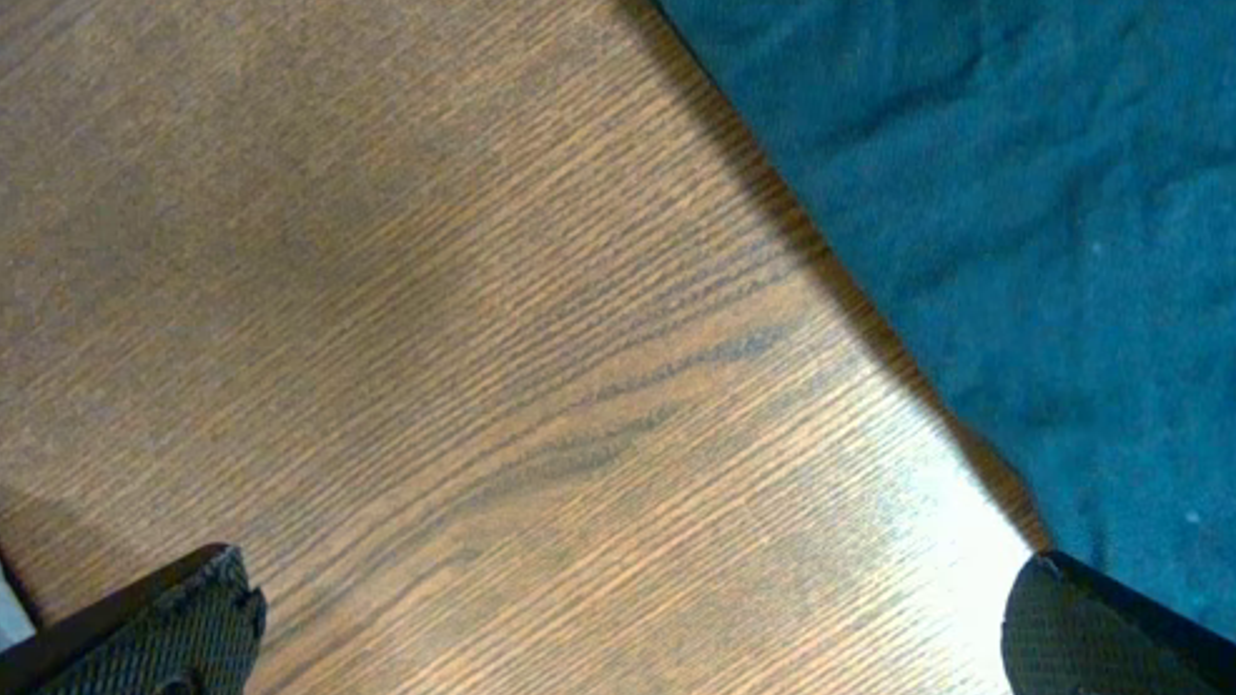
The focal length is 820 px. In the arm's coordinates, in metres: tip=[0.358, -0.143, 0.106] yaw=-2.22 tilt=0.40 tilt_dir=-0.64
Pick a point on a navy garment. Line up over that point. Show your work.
Navy garment: at (1069, 56)
Where the gripper would land: (633, 414)
Error right in the picture ≈ 0.100 m
Error up in the picture ≈ 0.086 m
Picture right, in the arm's axes = (cos(yaw), sin(yaw)) = (cos(-2.22), sin(-2.22)) = (-0.605, -0.797)
Picture up, in the arm's axes = (-sin(yaw), cos(yaw)) = (0.797, -0.605)
Move = error right × picture right + error up × picture up = 0.100 × (-0.605, -0.797) + 0.086 × (0.797, -0.605) = (0.008, -0.132) m
Goal = tip + move = (0.358, -0.143) + (0.008, -0.132) = (0.366, -0.275) m
Distance to move = √(0.008² + (-0.132)²) = 0.132 m
Lined up to begin with (within 0.02 m)? 0.132 ≥ 0.02, so no
